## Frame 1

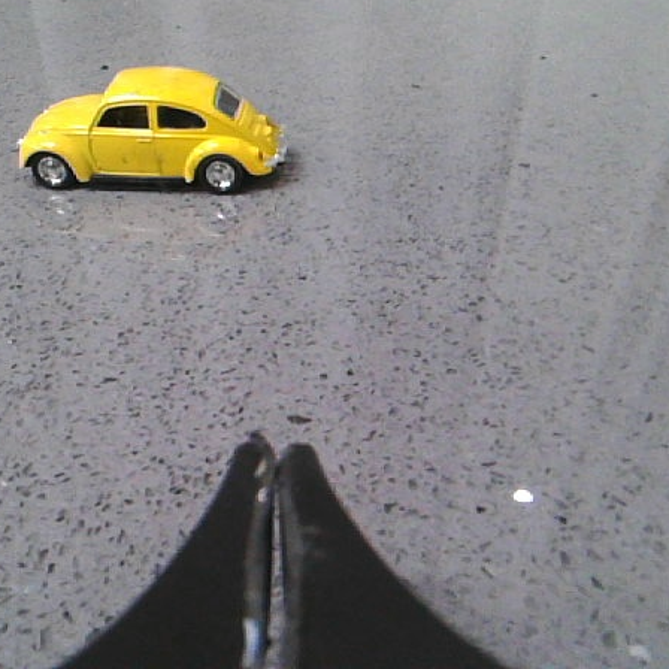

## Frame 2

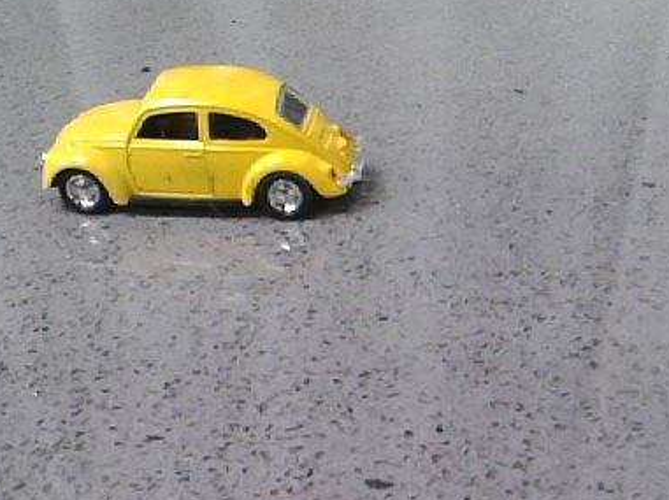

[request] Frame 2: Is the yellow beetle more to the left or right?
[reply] Left.
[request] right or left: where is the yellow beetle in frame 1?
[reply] Left.
